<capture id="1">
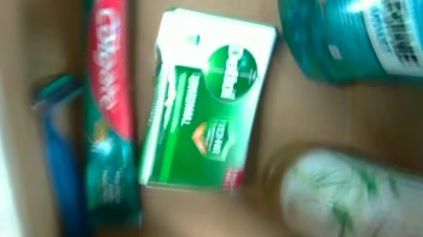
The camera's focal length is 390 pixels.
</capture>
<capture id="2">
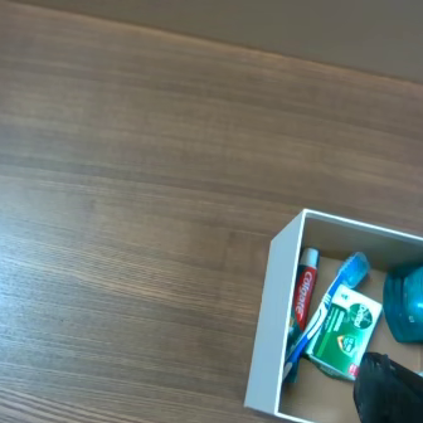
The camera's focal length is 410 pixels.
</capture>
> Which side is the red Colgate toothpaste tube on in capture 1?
left
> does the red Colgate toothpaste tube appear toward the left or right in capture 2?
right
